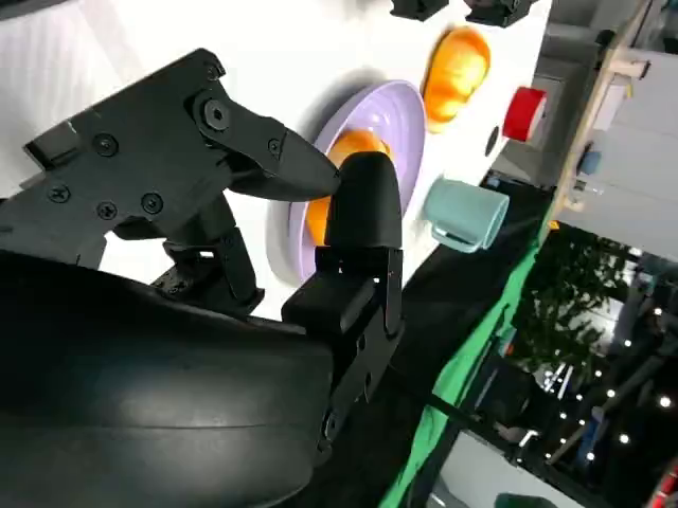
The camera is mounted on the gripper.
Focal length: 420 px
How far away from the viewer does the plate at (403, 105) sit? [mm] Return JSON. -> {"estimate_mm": 374}
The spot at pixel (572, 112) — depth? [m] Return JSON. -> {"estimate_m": 1.999}
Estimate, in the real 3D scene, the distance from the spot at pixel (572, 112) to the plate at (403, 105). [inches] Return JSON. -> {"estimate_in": 79.9}
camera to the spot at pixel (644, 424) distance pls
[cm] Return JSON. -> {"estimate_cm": 356.9}
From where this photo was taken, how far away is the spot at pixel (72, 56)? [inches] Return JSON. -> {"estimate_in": 6.1}
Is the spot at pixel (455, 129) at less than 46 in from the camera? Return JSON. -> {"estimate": true}
